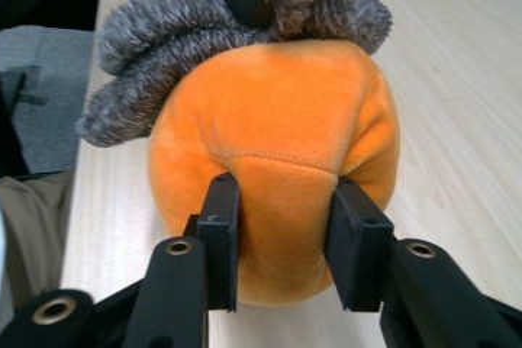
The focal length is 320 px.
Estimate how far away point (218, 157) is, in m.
0.093
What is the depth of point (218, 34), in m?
0.121
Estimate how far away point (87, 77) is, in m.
1.271
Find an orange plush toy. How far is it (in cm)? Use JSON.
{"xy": [276, 113], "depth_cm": 8.7}
